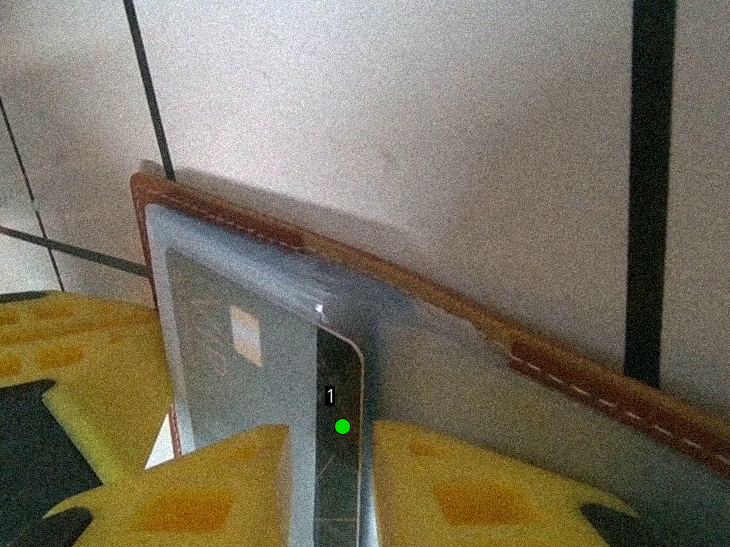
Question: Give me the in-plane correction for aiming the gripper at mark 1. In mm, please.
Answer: right 2 and up 3

